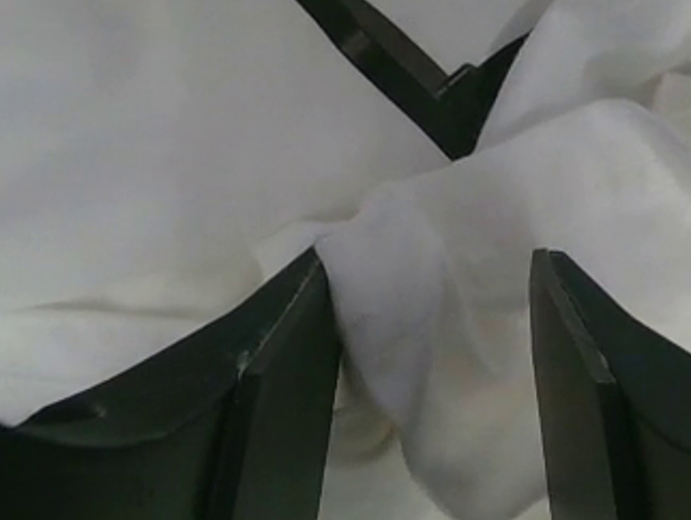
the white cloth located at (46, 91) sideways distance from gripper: 6.7 cm left.
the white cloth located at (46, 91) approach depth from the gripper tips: 2.1 cm.
